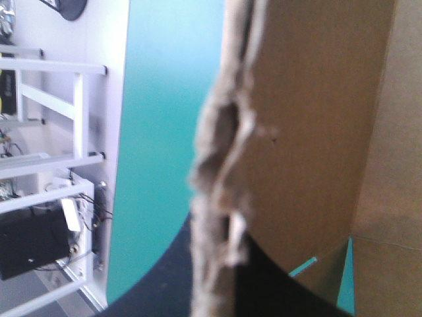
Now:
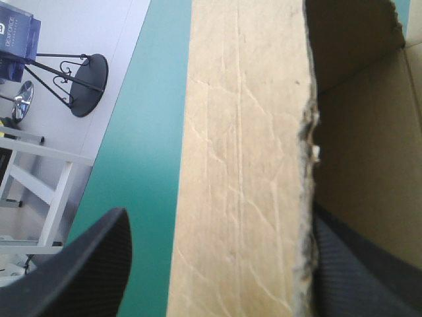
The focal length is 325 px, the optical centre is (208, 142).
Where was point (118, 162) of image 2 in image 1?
[152, 75]
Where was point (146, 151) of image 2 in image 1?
[185, 57]
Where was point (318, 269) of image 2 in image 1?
on the gripper
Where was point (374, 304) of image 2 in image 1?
on the gripper
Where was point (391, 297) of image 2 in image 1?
on the gripper
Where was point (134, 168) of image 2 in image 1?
[174, 78]
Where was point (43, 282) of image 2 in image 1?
on the gripper
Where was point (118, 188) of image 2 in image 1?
[160, 104]
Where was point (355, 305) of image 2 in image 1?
on the gripper
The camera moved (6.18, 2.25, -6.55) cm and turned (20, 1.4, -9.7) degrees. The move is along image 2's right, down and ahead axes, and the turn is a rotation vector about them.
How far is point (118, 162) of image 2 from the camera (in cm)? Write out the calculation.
In image 1: (152, 75)
Lens distortion: small
Without the rotation = (152, 75) rotated by (-20, -1.4, 9.7) degrees = (147, 180)
Disparity in x = 147 − 118 = 29 px
Pixels from centre = 147 − 208 = -61 px
Depth = (focal length × move right − pixels from centre × move ahead) / disparity = (325 × 6.18 − (-61) × (-6.55)) / 29 = (2008.5 − 399.55) / 29 = 1608.95 / 29 = 55.5 cm
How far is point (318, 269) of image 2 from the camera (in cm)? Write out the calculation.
In image 1: it moves with the camera, so can't triangulate
Depth ≈ 9.8 cm
